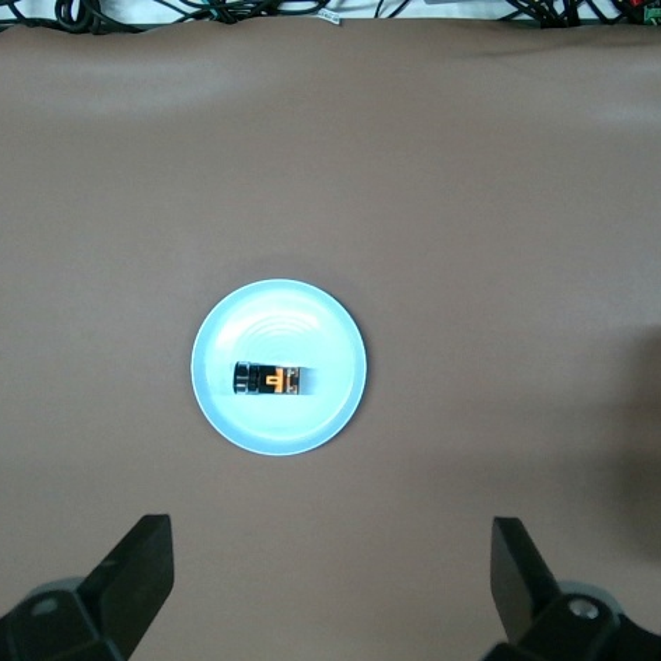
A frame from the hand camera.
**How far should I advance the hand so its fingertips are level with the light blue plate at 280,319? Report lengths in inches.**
16.8 inches

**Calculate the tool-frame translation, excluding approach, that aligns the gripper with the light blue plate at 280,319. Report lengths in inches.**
left: 3.2 inches, then up: 1.9 inches

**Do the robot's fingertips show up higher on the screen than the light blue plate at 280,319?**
no

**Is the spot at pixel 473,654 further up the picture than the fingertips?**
no

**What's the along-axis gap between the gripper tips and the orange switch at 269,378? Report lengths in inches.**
15.3 inches

